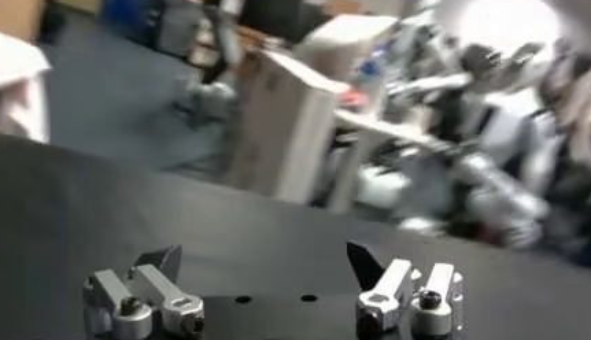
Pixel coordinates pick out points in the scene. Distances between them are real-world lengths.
**Question:** What's the spatial distance between the spot at (121, 218) and the spot at (139, 50)?
**Answer:** Roughly 5.507 m.

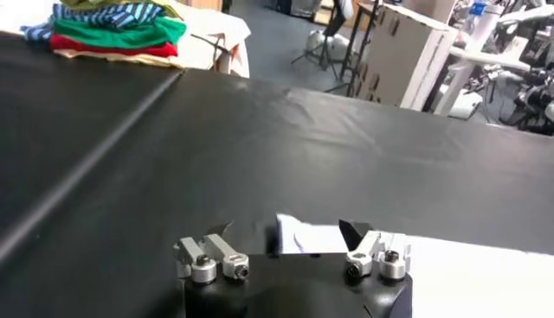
**Question:** What's the spatial distance between the spot at (99, 109) and the shirt at (312, 238)?
**Answer:** Roughly 0.347 m.

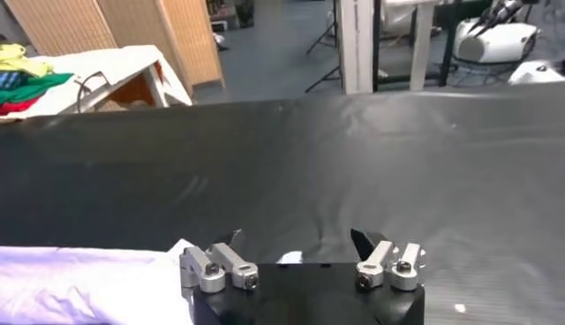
**Question:** What's the spatial distance between the spot at (500, 184) and the spot at (425, 122)?
**Answer:** Roughly 0.146 m.

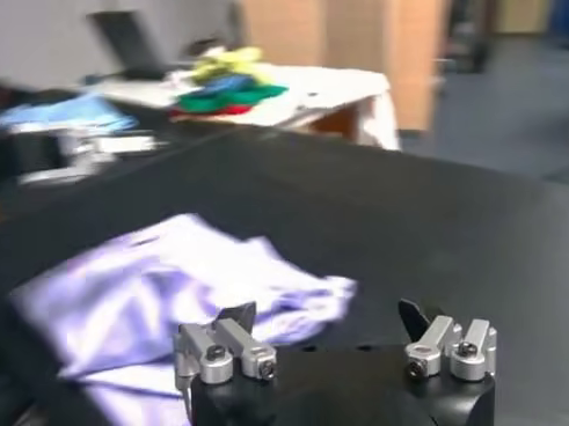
**Question:** What's the spatial distance between the spot at (446, 144) and the shirt at (170, 295)?
**Answer:** Roughly 2.698 m.

